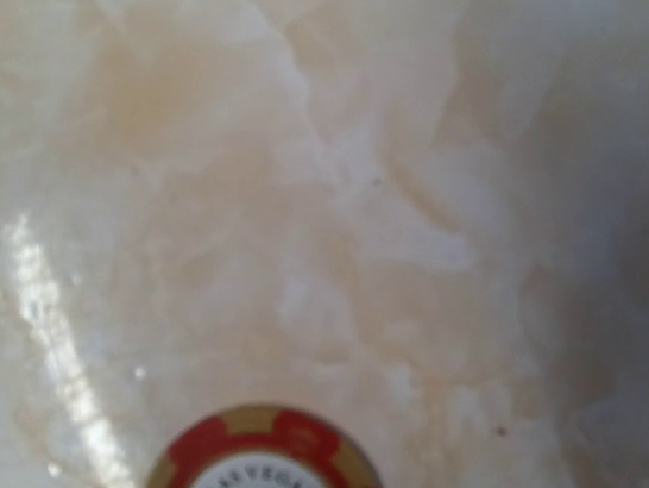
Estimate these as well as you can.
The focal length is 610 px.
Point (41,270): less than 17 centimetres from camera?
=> yes
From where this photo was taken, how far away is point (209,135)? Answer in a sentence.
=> In camera coordinates, point (209,135) has a depth of 10.0 centimetres.
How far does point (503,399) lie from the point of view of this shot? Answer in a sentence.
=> The camera sees point (503,399) at a depth of 9.7 centimetres.
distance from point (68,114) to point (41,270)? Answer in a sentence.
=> The distance of point (68,114) from point (41,270) is about 2.7 centimetres.
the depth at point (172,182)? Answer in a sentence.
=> Measured from the camera, point (172,182) is 9.9 centimetres away.
